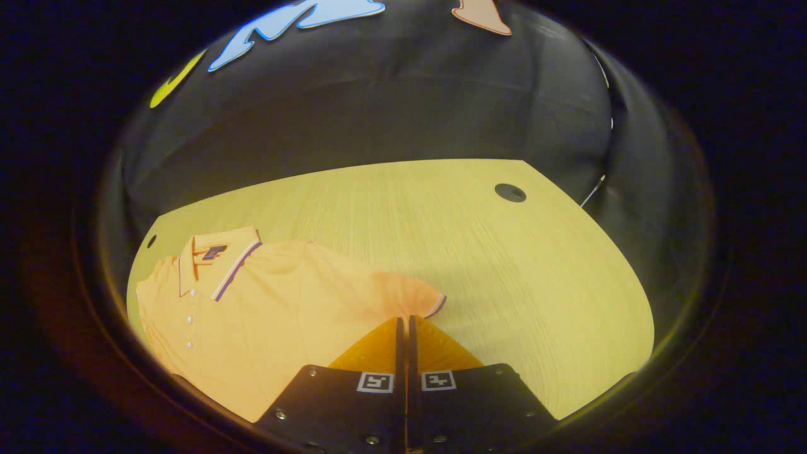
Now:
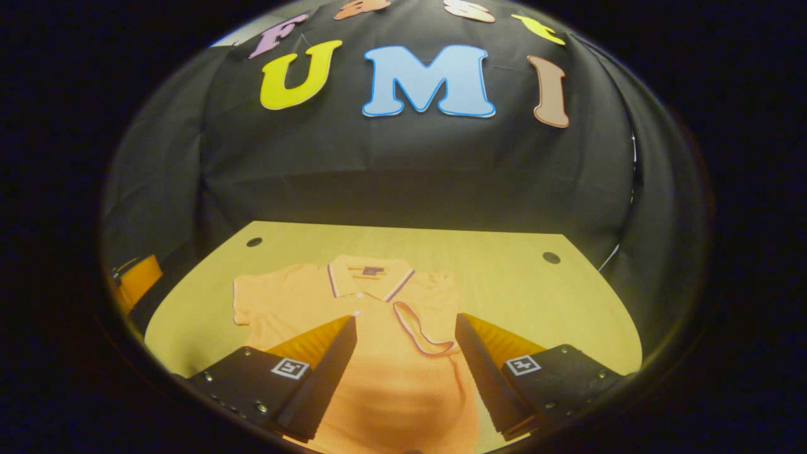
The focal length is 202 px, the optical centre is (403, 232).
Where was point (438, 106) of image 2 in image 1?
[298, 25]
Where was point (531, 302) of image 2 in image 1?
[465, 295]
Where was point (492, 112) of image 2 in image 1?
[379, 9]
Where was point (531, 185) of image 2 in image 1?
[458, 85]
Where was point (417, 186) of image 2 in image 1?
[275, 118]
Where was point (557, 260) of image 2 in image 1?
[520, 195]
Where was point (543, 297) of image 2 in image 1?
[497, 280]
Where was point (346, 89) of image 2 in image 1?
out of view
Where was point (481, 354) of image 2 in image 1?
on the gripper
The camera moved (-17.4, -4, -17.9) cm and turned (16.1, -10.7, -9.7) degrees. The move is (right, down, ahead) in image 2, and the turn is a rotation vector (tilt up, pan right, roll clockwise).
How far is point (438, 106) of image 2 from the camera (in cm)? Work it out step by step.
Match in image 1: (298, 25)
Lens distortion: too large to triangulate
Depth by eye ≈ 41.0 cm
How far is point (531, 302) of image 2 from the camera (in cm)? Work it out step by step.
Match in image 1: (465, 295)
Lens distortion: too large to triangulate
Depth by eye ≈ 29.9 cm
